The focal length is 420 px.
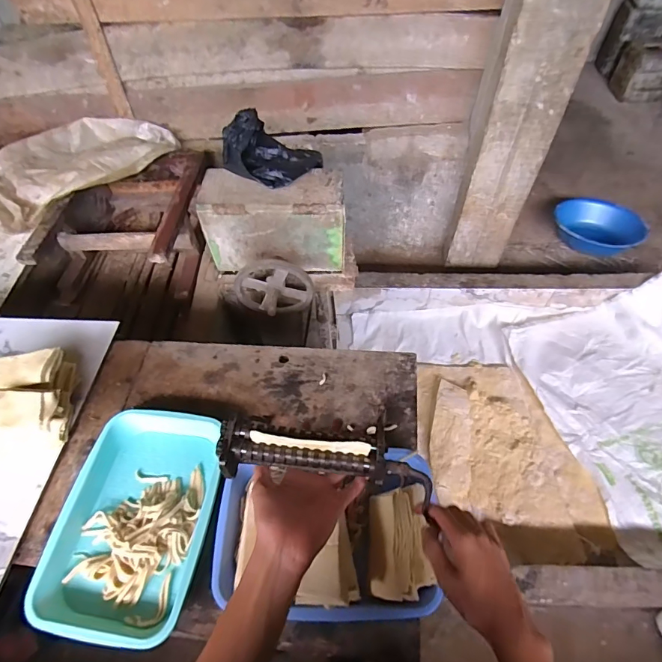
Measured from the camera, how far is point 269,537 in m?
0.410

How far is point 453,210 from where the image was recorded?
1845mm

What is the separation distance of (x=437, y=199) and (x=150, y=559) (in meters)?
1.714

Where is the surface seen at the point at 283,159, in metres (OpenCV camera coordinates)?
(-0.117, -0.421, 1.035)

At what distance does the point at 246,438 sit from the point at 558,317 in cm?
169.5

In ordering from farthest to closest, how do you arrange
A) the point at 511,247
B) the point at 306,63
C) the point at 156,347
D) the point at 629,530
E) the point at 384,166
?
the point at 511,247 > the point at 384,166 > the point at 306,63 > the point at 629,530 > the point at 156,347

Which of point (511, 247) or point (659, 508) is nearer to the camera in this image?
point (659, 508)

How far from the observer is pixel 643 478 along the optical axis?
1.406 m

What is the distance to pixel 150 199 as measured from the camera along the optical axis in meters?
1.616

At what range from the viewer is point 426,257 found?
2.120m

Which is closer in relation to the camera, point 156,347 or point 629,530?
point 156,347

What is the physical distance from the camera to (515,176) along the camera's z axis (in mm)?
1587

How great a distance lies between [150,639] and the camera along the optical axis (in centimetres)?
53.9

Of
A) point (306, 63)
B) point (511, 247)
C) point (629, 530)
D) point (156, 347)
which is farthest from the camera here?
point (511, 247)

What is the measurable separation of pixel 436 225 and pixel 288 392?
1.473m

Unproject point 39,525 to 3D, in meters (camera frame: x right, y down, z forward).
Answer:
(-0.457, 0.304, 0.659)

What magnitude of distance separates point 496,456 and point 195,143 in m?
1.642

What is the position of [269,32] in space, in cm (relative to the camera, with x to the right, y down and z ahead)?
(-20.6, -99.5, 140.2)

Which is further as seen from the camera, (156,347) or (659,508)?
(659,508)

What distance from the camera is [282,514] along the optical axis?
16.59 inches

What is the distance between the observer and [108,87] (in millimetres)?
1511

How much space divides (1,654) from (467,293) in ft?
6.192

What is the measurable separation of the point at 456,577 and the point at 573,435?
1289 mm
